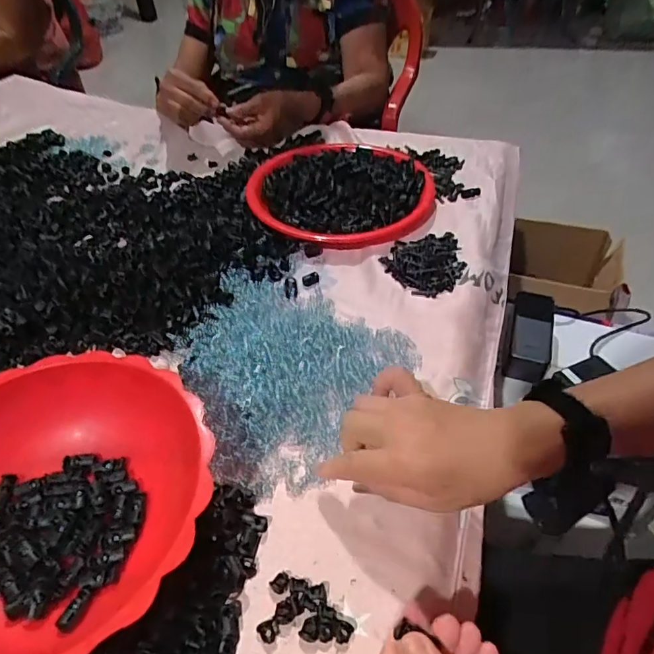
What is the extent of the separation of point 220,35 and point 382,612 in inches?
41.22

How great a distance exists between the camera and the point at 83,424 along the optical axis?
435 millimetres

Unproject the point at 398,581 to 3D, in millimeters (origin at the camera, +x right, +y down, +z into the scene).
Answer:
(52, 186, 358)

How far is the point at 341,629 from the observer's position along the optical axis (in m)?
0.335

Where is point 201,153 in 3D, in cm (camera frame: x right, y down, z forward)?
(-21.4, -29.8, 85.5)

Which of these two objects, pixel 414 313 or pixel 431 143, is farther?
pixel 431 143

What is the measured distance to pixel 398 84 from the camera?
1072 mm

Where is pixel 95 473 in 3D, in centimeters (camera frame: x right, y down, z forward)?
(-19.7, 12.5, 42.1)

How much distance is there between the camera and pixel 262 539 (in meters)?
0.387

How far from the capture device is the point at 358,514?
1.302 ft

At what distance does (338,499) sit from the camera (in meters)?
0.405

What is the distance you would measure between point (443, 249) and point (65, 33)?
4.187 ft

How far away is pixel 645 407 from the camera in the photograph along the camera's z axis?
348mm

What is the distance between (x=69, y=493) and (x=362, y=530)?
0.800ft

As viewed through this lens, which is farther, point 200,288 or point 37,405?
point 200,288

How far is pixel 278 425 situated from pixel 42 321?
0.293 m

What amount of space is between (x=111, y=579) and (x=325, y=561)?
0.515 feet

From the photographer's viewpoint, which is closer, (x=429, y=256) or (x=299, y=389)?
(x=299, y=389)

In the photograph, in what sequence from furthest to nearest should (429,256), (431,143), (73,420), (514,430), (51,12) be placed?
(51,12), (431,143), (429,256), (73,420), (514,430)

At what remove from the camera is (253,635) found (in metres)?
0.340

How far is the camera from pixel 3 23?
118.4 cm

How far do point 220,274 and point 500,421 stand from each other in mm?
361

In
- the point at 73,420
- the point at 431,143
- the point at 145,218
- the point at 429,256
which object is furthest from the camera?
the point at 431,143
